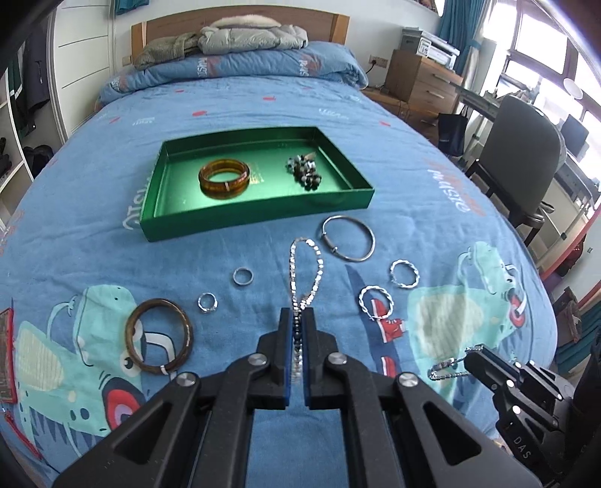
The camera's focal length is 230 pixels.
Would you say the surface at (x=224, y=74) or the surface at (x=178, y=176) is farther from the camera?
The surface at (x=224, y=74).

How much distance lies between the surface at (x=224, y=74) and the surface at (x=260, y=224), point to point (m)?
approx 1.119 m

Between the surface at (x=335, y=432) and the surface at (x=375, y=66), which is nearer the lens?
Pretty sure it's the surface at (x=335, y=432).

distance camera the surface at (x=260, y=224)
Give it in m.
The surface at (x=260, y=224) sits about 0.272 m away.

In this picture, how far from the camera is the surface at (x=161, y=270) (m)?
That's 0.221 m.

